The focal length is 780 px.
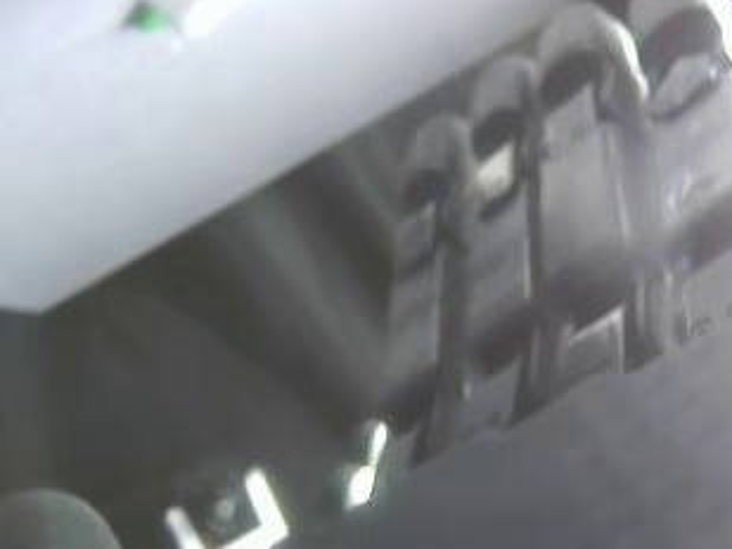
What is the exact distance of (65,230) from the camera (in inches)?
23.49

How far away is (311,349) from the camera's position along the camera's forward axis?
78.4 cm

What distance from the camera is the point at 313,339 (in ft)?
2.576

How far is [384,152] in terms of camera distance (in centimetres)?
80.1

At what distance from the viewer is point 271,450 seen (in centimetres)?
76.6

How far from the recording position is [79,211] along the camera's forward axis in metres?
0.578

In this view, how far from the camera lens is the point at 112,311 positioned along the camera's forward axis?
2.539 feet

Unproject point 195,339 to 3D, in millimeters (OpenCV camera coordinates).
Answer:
(-162, 63, 779)

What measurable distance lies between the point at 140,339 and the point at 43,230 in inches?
8.78

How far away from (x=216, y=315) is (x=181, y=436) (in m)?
0.119

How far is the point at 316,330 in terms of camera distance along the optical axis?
0.787 meters

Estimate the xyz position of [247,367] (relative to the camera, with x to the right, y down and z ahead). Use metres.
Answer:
(-0.114, 0.092, 0.779)

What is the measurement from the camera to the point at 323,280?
79.4 centimetres

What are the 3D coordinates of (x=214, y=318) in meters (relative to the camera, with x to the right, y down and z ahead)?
(-0.145, 0.043, 0.783)
